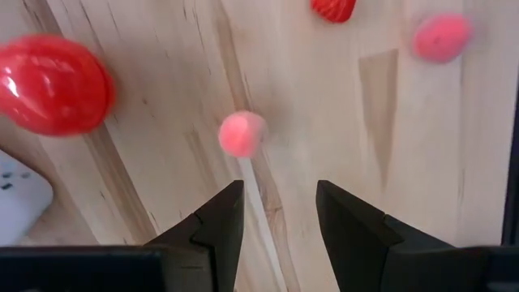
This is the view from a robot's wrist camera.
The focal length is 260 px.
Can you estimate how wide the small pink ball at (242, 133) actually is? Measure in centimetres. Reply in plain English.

I'd estimate 2.9 centimetres.

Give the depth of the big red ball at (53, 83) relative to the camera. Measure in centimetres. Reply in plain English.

Looks like 13.0 centimetres.

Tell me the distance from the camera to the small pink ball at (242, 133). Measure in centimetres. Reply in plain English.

Roughly 16.7 centimetres.

